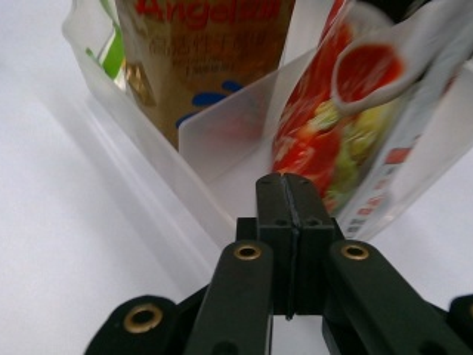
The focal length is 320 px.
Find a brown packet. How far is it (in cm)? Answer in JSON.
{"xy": [204, 45], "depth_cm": 14.3}
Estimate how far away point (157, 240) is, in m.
0.177
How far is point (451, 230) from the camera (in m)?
0.213
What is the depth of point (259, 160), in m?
0.222
